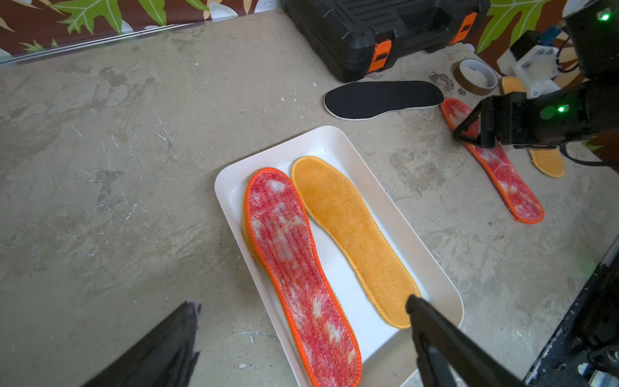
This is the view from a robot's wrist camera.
Teleop check — nudging the hand 30 cm forward, would it still be short of the box at (333, 264)?
Options: Yes | No
No
Is the box at (333, 264) left or right of the robot hand?
Options: left | right
right
